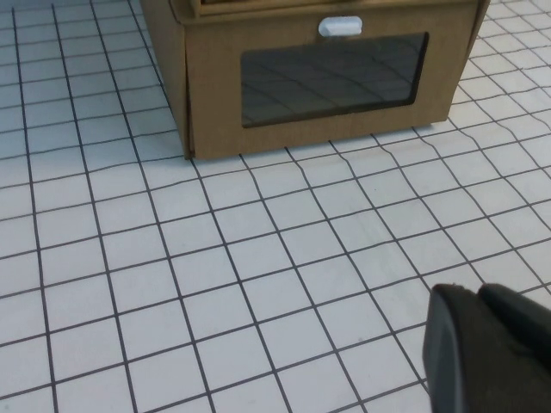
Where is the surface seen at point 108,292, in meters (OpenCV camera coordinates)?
(-0.125, 0.061, 0.391)

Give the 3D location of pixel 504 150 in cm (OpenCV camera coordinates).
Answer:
(22.4, -6.0, 51.9)

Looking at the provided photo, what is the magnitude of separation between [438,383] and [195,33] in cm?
35.0

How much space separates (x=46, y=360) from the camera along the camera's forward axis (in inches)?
13.97

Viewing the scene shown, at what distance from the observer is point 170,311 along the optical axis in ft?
1.260

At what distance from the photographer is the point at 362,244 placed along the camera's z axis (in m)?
0.432

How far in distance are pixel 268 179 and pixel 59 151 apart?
0.194m

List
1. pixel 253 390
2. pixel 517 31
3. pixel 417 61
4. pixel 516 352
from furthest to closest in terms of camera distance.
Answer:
pixel 517 31 > pixel 417 61 > pixel 253 390 > pixel 516 352

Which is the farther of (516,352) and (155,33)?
(155,33)

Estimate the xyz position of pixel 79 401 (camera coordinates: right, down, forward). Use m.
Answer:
(-0.126, 0.122, 0.338)

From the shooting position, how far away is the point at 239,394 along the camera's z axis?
344 millimetres

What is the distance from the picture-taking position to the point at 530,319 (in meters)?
0.099

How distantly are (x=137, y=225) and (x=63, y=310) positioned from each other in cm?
8.9

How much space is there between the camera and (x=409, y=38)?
0.461 meters

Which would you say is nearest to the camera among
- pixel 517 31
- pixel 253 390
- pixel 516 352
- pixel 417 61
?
pixel 516 352

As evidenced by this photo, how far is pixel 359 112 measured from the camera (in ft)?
1.644

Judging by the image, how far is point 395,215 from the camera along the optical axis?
1.490 feet

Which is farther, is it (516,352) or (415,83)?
(415,83)

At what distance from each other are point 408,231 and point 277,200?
115 millimetres

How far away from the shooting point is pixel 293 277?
40.8cm

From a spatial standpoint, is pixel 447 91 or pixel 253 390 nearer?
pixel 253 390

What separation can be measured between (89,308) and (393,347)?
0.220 meters

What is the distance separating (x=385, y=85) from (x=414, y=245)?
15.6 cm
